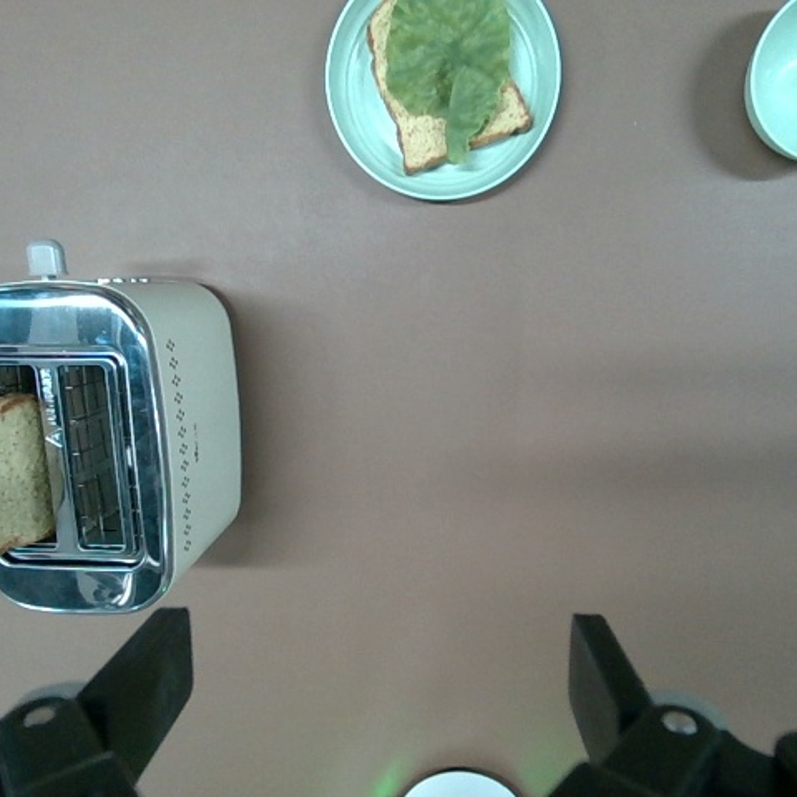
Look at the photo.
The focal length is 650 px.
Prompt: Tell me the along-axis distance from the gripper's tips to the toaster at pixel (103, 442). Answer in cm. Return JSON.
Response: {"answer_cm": 30.6}

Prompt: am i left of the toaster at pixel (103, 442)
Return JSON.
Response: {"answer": false}

